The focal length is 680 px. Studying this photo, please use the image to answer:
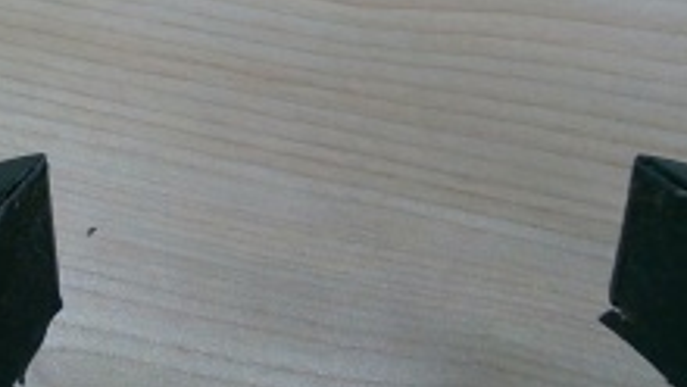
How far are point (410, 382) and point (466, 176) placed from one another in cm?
4.6

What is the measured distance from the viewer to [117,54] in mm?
163

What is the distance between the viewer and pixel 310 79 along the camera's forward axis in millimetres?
161

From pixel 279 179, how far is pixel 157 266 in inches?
1.25

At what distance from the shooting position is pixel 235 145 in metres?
0.151

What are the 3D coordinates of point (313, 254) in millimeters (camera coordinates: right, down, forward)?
(-6, 12, 138)

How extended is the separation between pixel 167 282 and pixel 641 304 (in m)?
0.084

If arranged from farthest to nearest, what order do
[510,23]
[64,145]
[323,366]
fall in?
[510,23] > [64,145] > [323,366]

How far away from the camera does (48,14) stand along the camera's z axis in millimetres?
169

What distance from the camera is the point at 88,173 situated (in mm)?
145

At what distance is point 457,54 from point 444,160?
1.24 inches

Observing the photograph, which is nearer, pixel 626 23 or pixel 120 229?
pixel 120 229

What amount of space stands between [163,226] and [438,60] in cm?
7.6

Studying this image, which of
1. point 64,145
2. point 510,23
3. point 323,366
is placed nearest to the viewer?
point 323,366

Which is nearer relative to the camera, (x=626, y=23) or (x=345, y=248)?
(x=345, y=248)

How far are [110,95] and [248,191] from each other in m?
0.044

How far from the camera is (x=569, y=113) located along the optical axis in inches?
6.25

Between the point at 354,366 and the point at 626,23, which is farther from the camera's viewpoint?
the point at 626,23

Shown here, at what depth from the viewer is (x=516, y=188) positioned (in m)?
0.148

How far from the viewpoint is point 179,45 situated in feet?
0.541

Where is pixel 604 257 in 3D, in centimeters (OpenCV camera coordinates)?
(5.1, 1.2, 14.1)

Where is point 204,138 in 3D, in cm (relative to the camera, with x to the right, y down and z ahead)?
(-3.2, -1.2, 15.1)

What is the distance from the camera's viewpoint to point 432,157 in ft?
0.496
